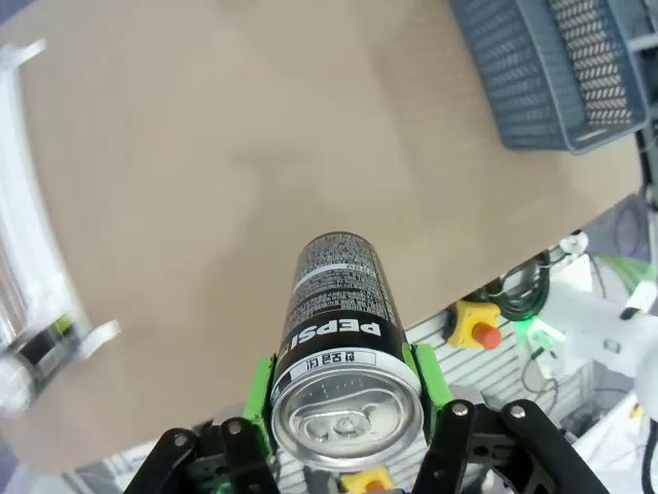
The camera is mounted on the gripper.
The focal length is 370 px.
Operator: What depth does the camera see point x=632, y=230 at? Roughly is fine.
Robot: 73in.
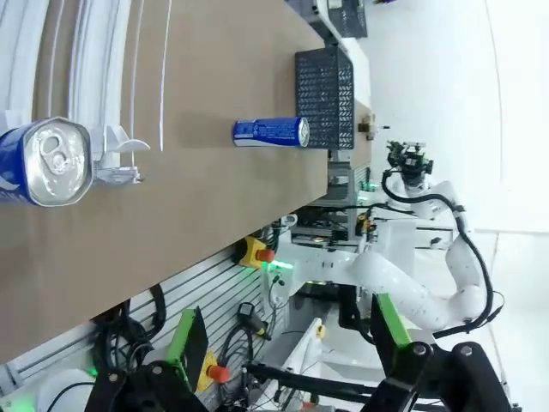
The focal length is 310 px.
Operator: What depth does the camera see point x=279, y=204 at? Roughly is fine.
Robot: 31in.
